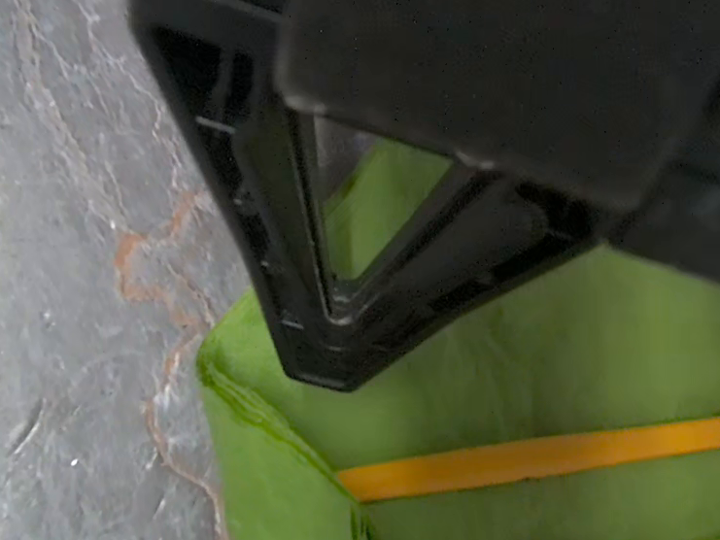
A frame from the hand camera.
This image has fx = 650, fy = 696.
the point at (x=454, y=308) range from camera: 104 millimeters
the point at (x=56, y=287) range from camera: 141 millimeters
the point at (x=120, y=454) range from camera: 137 millimeters
the point at (x=691, y=427) range from camera: 166 millimeters
the point at (x=525, y=457) range from camera: 151 millimeters
the point at (x=213, y=244) range from camera: 151 millimeters
